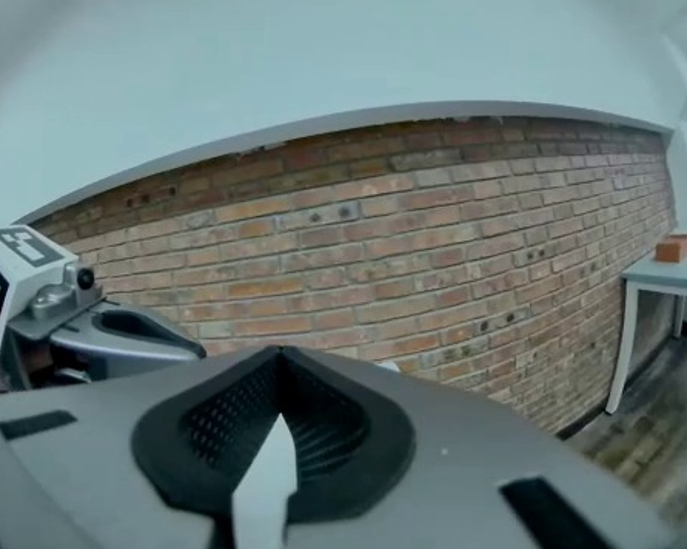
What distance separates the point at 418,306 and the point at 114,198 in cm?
111.0

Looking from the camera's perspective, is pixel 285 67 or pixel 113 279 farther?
pixel 113 279

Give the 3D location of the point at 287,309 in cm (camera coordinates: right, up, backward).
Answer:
(-16.1, -10.4, -67.3)

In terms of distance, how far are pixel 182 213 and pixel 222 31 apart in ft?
1.966

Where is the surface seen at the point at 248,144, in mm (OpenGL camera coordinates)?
(-244, 349, -526)

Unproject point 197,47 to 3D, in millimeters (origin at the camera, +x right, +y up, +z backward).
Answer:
(-397, 671, -401)

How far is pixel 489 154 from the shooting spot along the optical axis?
684 millimetres

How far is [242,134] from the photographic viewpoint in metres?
0.476

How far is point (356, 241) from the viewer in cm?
67.1

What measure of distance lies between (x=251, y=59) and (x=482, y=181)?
784 mm

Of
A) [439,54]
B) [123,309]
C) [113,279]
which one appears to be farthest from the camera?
[113,279]

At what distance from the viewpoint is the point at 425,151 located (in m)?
0.660

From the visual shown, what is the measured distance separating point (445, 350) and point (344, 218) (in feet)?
1.702

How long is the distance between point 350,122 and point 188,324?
782 mm

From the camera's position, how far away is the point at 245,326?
26.23 inches

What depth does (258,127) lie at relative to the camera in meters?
0.469

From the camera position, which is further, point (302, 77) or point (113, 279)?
point (113, 279)

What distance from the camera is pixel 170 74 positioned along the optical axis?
0.404 metres

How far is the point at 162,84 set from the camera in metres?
0.406

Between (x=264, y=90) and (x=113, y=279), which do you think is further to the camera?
(x=113, y=279)

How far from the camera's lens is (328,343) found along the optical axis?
695 mm

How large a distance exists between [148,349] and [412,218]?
0.685 meters

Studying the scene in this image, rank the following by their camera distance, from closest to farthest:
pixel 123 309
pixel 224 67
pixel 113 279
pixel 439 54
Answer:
pixel 123 309 < pixel 224 67 < pixel 439 54 < pixel 113 279
